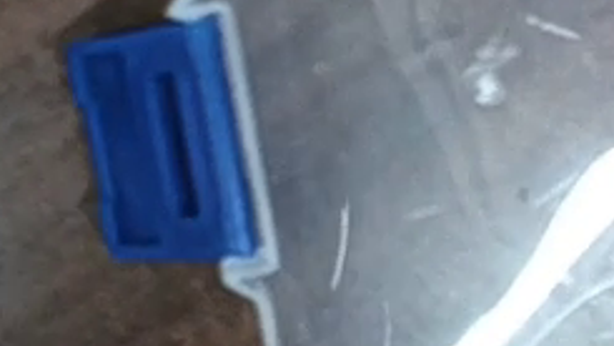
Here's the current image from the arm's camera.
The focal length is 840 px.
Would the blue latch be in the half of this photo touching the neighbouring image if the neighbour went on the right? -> no
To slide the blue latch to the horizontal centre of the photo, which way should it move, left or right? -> right
